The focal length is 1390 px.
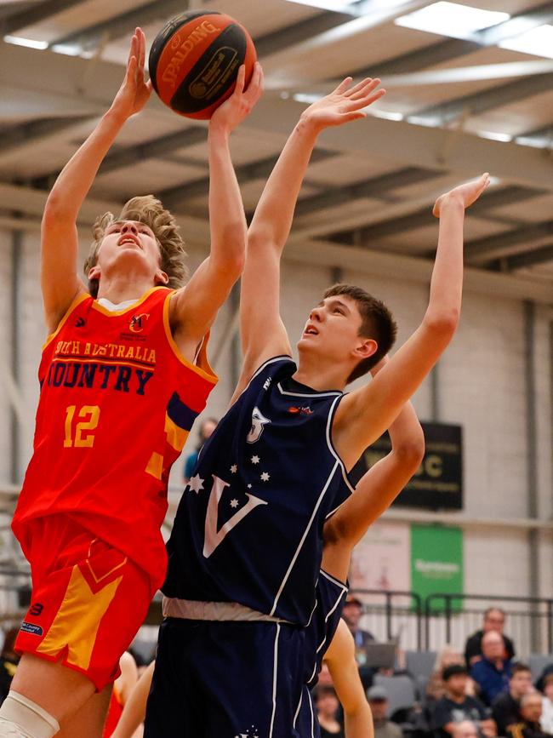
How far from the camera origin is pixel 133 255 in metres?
4.30

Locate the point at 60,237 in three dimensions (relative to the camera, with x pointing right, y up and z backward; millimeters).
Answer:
(-658, 400, -4238)

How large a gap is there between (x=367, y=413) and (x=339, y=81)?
38.0 feet

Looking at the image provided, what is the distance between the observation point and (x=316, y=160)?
59.3 feet

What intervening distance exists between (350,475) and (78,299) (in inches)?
39.4

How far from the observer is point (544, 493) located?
22.5 m

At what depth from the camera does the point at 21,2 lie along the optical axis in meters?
13.3

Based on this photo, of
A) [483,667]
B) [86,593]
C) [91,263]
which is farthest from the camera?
[483,667]

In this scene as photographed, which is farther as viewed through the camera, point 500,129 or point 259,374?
point 500,129

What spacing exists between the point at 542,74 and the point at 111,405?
12492mm

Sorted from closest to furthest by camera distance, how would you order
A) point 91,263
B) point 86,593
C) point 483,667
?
point 86,593
point 91,263
point 483,667

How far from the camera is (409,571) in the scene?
2072 centimetres

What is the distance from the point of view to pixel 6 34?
14211 millimetres

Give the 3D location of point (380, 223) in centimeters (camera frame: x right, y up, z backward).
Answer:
(158, 221, -2109)

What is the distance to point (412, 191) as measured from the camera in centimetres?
1900

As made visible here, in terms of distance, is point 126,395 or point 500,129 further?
point 500,129

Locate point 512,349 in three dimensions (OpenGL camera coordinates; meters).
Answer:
(3.85, 0.32, -22.64)

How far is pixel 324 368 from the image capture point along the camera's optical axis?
448 centimetres

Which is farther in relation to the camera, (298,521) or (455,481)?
(455,481)

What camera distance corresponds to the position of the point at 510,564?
2175 cm

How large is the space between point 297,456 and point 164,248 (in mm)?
857

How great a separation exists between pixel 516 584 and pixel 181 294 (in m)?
18.2

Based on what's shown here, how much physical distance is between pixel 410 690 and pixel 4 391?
281 inches
